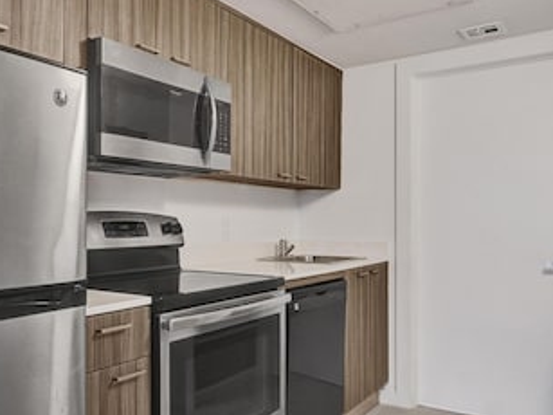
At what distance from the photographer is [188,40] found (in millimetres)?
2270

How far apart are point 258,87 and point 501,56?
1521 millimetres

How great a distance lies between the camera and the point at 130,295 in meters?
1.61

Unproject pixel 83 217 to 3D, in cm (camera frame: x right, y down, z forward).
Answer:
(-52, 3, 134)

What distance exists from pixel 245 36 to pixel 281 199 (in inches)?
49.9

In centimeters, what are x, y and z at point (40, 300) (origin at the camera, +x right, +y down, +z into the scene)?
(-58, 23, 122)

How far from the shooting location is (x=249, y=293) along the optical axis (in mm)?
2018

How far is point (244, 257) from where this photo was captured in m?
3.15

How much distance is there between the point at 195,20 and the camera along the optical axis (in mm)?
2317

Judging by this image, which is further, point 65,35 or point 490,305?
point 490,305

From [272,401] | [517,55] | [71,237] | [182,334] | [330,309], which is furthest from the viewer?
[517,55]

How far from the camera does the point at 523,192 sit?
130 inches

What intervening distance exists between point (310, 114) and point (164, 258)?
1.41 m

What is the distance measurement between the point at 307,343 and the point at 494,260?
1.51m

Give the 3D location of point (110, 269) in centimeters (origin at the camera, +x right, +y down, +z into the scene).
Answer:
(-69, 26, 211)

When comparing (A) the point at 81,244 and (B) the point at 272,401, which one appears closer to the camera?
(A) the point at 81,244

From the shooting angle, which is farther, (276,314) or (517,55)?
(517,55)

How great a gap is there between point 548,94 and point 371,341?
177cm

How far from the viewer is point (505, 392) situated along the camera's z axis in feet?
10.8

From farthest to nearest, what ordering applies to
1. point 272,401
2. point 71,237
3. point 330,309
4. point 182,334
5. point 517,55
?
1. point 517,55
2. point 330,309
3. point 272,401
4. point 182,334
5. point 71,237

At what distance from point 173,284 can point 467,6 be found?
197 cm

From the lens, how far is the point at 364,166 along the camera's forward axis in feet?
12.1

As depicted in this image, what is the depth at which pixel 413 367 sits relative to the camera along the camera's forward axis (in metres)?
3.49
